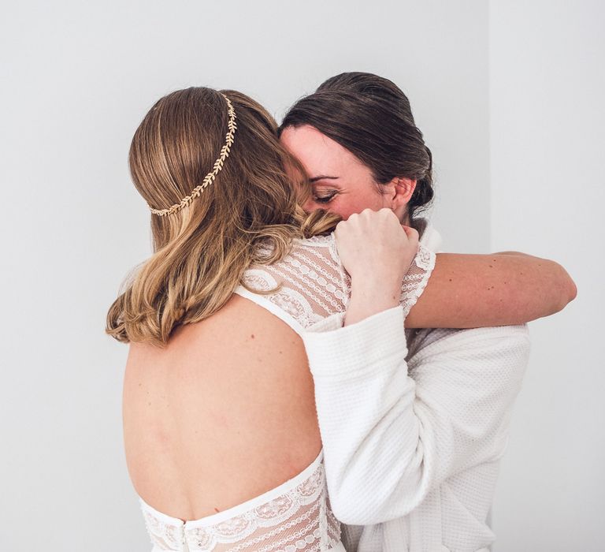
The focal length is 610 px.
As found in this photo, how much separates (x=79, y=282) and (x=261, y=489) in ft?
3.07

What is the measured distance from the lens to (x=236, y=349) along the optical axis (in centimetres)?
94

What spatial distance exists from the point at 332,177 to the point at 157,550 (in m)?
0.82

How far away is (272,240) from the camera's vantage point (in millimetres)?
1026

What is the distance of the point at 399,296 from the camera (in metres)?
0.99

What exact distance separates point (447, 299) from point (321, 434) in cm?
31

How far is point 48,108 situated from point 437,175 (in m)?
1.19

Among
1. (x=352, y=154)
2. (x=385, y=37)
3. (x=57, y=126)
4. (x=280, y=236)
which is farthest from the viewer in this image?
(x=385, y=37)

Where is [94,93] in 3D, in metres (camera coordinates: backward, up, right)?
(-1.61, 0.48, -0.55)

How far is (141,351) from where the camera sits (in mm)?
1093

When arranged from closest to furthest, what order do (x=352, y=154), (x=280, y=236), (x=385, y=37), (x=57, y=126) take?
(x=280, y=236), (x=352, y=154), (x=57, y=126), (x=385, y=37)

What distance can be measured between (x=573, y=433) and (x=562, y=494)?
0.22 m

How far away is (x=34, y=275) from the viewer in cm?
160

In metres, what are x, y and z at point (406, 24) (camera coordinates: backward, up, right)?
(-1.90, 0.79, 0.33)

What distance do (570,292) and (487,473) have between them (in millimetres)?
391

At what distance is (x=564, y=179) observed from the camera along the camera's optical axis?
192 cm

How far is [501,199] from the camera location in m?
2.07

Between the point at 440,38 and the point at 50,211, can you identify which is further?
the point at 440,38

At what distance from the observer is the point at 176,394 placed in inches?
38.5

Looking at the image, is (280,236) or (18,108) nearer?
(280,236)

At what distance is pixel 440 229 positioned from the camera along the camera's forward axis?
2027mm

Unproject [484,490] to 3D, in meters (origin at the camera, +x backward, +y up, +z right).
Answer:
(-1.17, -0.41, 0.35)

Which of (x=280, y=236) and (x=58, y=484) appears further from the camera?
(x=58, y=484)
